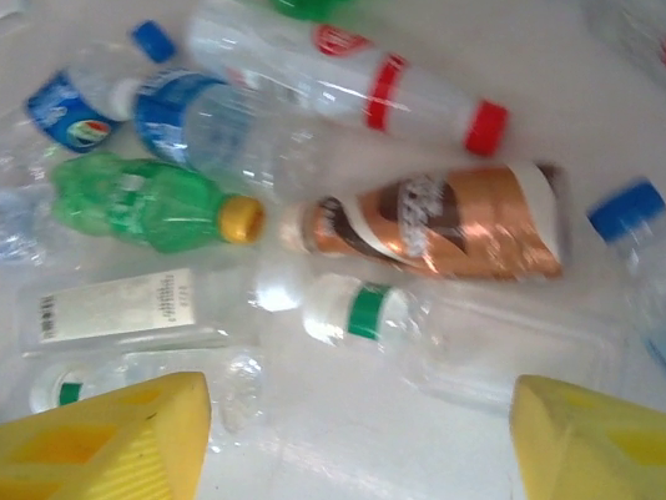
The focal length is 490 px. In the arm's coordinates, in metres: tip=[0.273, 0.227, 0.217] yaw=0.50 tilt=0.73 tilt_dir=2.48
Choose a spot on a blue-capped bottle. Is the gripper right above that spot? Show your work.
Blue-capped bottle: pixel (67, 117)
Going straight down, the gripper lands at: (478, 344)
Gap right in the image ≈ -0.281 m
Gap up in the image ≈ 0.157 m
Image right, in the arm's axes = (cos(yaw), sin(yaw)) = (cos(0.50), sin(0.50)) = (0.878, 0.479)
Image up, in the arm's axes = (-sin(yaw), cos(yaw)) = (-0.479, 0.878)
Move = gap right × image right + gap up × image up = -0.281 × (0.878, 0.479) + 0.157 × (-0.479, 0.878) = (-0.322, 0.003) m
Target = tip + move = (0.273, 0.227) + (-0.322, 0.003) = (-0.049, 0.230) m
Length of the move = √((-0.322)² + 0.003²) = 0.322 m
Lined up (within 0.02 m)? 0.322 ≥ 0.02, so no
